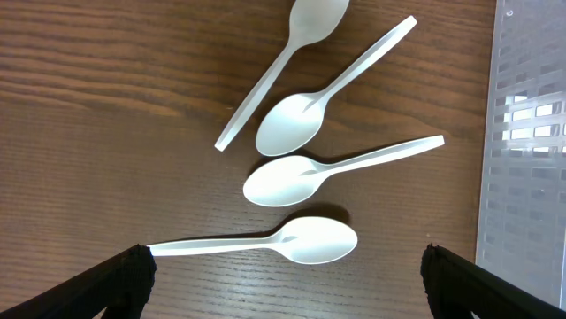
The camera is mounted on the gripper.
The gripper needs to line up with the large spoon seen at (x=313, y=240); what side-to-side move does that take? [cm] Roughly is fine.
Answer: 2 right
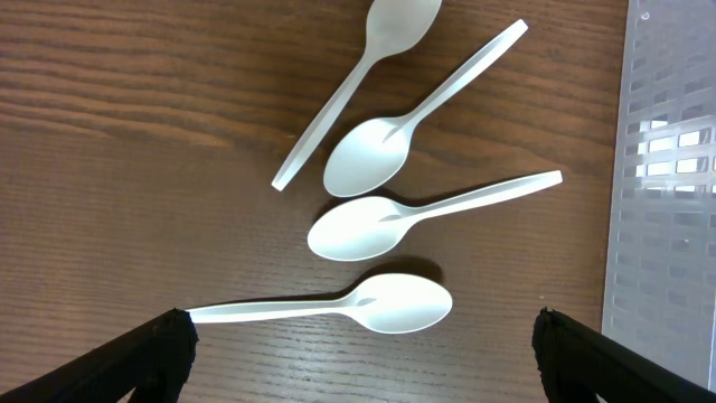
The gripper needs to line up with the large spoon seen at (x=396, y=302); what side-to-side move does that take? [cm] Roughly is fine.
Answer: 2 right
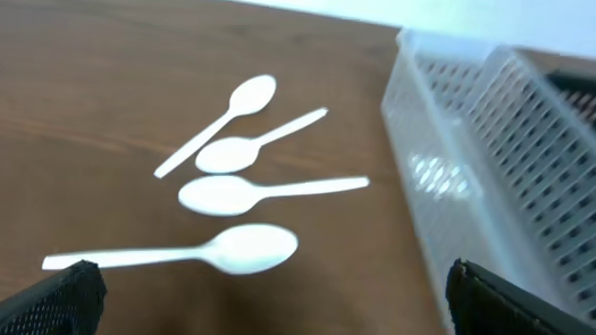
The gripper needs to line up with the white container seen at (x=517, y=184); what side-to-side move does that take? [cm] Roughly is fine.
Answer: 23 right
